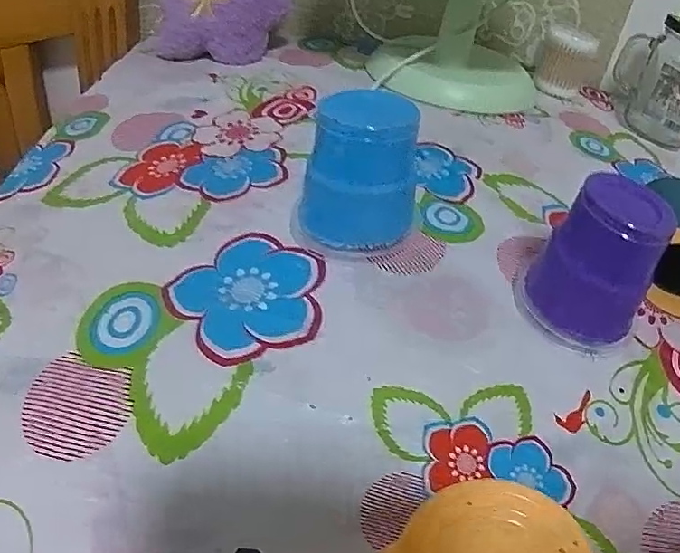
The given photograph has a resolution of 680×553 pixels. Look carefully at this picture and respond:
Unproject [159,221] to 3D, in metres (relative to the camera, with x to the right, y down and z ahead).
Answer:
(-0.113, -0.039, 0.339)

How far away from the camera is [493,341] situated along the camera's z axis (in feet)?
0.92

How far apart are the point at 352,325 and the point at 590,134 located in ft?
1.22

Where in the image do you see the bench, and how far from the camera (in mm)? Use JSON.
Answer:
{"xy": [22, 52], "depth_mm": 588}

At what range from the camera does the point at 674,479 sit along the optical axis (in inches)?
8.79

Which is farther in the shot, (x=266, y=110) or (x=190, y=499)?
(x=266, y=110)

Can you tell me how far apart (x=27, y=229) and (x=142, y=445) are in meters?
0.20

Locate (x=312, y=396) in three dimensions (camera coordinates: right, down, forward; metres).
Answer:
(-0.013, 0.054, 0.248)

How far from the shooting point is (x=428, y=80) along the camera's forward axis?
502mm

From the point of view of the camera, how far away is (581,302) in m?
0.27

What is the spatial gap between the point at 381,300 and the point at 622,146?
361 mm

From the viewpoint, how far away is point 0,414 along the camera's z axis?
0.23 metres

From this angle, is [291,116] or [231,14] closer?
[291,116]

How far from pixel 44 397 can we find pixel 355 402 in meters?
0.15

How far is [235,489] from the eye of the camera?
21.1 cm

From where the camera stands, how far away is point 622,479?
223 mm

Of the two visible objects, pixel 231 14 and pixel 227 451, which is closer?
pixel 227 451

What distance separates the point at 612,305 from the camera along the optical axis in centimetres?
26.2
